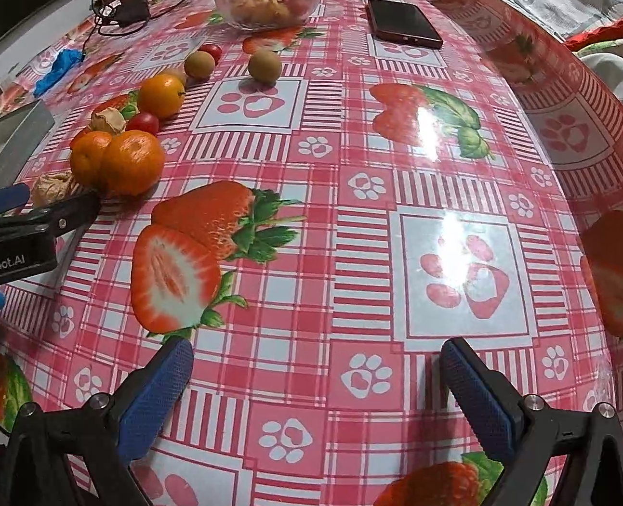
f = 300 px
At what distance from the camera does the surface at (505, 296) appear? Measure in mm. Answer in a sentence.
As far as I can tell, the surface at (505, 296) is 119 millimeters from the camera.

how far away is the surface at (328, 327) from the camera in this shot
Measure in mm. Answer in a sentence.
From the lens, the surface at (328, 327) is about 116 millimeters away.

I want to know how far the surface at (162, 54) is from the camera. Measure in mm. Answer in a sentence.
The surface at (162, 54) has a depth from the camera of 244 millimeters.

Compare the depth of the surface at (391, 397) and the surface at (428, 126); which is closer to the camera? Answer in a sentence.
Of the surface at (391, 397) and the surface at (428, 126), nearest the camera position is the surface at (391, 397).

I want to know how far the surface at (361, 292) is from the camera. Measure in mm. Answer in a sentence.
From the viewpoint of this photo, the surface at (361, 292) is 123 millimeters away.

distance from camera to the surface at (344, 80)? Measure in mm. Tell me briefly.
The camera depth at the surface at (344, 80) is 197 millimeters.

